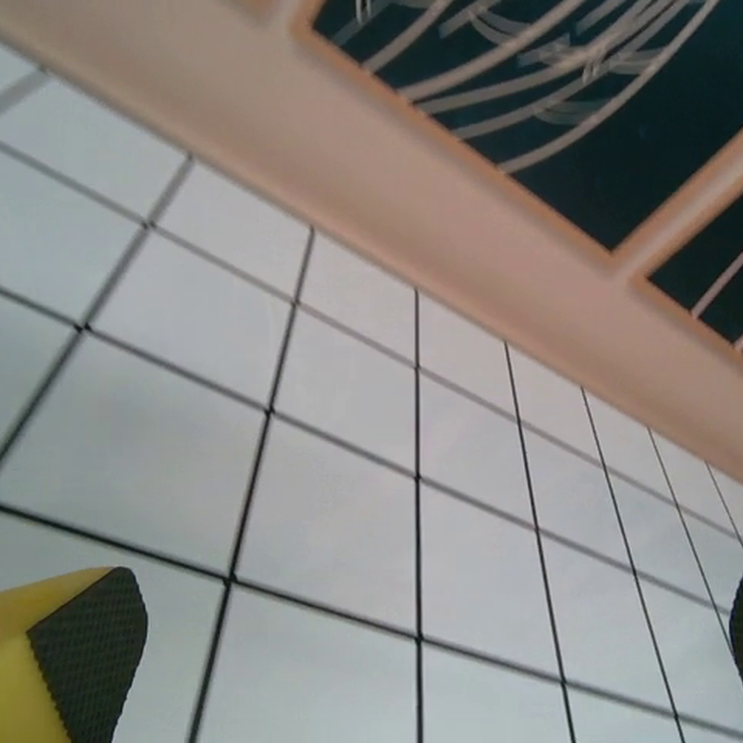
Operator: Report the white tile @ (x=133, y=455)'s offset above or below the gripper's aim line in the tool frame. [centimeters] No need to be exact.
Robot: down 8 cm
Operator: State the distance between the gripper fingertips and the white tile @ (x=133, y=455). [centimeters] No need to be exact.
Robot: 22 cm
